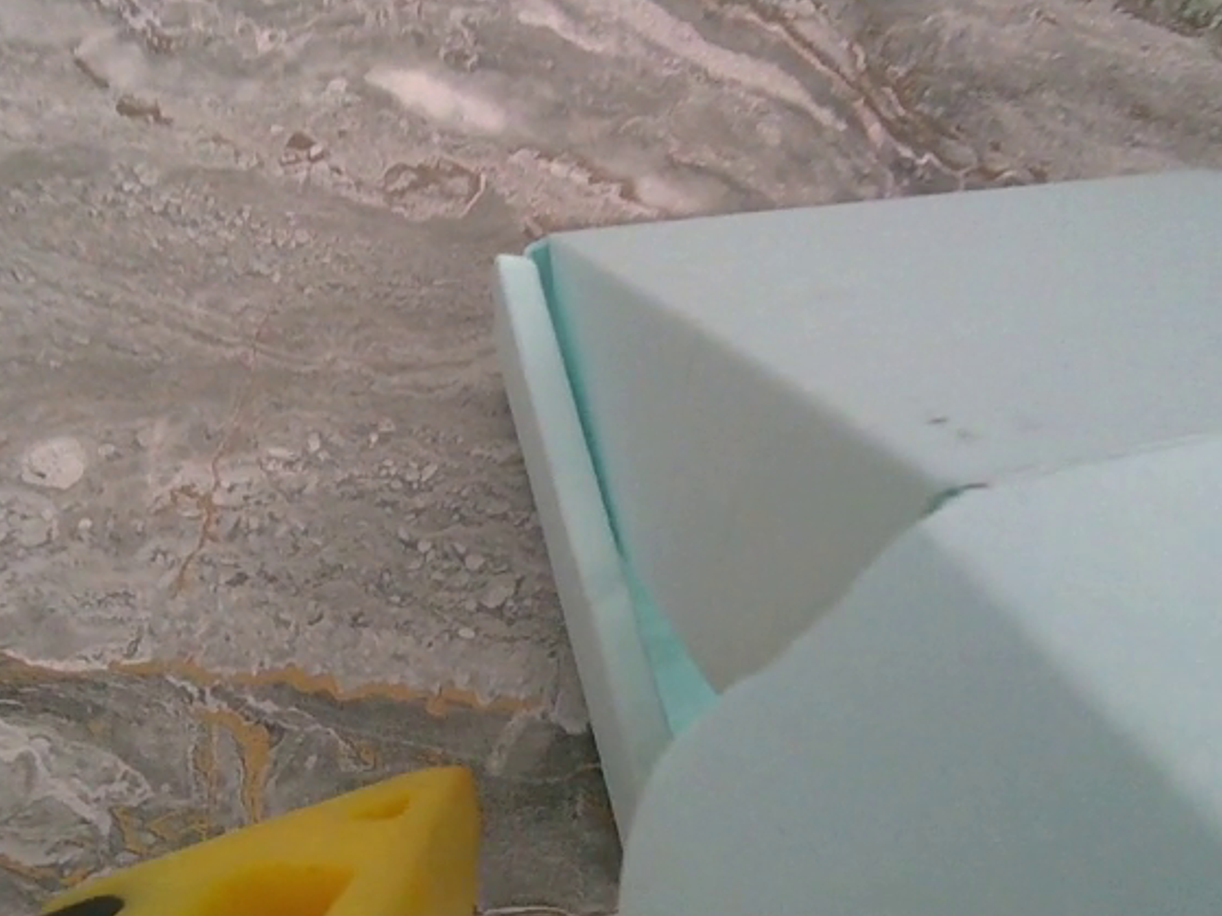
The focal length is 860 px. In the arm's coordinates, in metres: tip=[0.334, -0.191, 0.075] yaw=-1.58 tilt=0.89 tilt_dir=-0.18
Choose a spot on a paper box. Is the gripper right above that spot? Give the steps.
Paper box: pixel (864, 385)
Where the gripper would land: (554, 838)
Error right in the picture ≈ 0.012 m
Error up in the picture ≈ 0.031 m
Picture right, in the arm's axes = (cos(yaw), sin(yaw)) = (cos(-1.58), sin(-1.58)) = (-0.009, -1.000)
Picture up, in the arm's axes = (-sin(yaw), cos(yaw)) = (1.000, -0.009)
Move = error right × picture right + error up × picture up = 0.012 × (-0.009, -1.000) + 0.031 × (1.000, -0.009) = (0.031, -0.012) m
Target = tip + move = (0.334, -0.191) + (0.031, -0.012) = (0.365, -0.203) m
Distance to move = √(0.031² + (-0.012)²) = 0.033 m
Lined up (within 0.02 m)? 0.033 ≥ 0.02, so no
